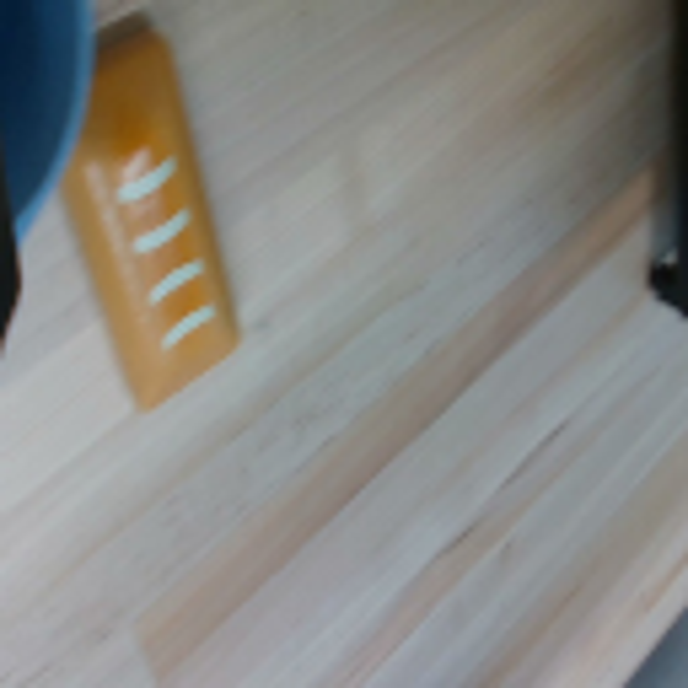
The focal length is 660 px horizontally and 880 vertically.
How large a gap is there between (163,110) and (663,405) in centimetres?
47.6

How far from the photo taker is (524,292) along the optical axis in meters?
0.411

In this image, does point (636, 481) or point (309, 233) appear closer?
point (309, 233)

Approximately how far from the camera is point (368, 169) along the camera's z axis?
315mm

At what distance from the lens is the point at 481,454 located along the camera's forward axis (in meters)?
0.432

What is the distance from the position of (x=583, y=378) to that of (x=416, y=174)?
213mm

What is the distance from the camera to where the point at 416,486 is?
0.403 m

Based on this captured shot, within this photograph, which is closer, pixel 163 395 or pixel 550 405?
pixel 163 395

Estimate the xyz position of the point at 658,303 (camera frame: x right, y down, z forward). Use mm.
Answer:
(237, -22, 506)

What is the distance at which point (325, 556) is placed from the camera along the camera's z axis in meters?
0.372

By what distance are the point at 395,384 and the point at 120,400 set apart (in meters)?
0.152

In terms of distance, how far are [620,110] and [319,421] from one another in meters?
0.243

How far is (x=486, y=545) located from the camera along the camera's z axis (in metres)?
0.464

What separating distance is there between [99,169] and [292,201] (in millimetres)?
97

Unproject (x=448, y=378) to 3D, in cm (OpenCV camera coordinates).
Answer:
(6.2, 1.6, 39.2)

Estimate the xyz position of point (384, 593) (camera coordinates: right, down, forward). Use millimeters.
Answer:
(25, 117, 413)

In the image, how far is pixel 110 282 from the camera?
0.234 m

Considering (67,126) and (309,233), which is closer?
(67,126)

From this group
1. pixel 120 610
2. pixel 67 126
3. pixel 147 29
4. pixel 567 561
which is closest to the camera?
pixel 67 126

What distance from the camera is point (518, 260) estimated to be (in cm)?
39.9

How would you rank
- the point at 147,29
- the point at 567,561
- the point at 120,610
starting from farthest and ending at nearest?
the point at 567,561
the point at 120,610
the point at 147,29

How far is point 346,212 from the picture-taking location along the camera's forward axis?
1.032ft

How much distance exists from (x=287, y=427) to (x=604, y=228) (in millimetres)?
246
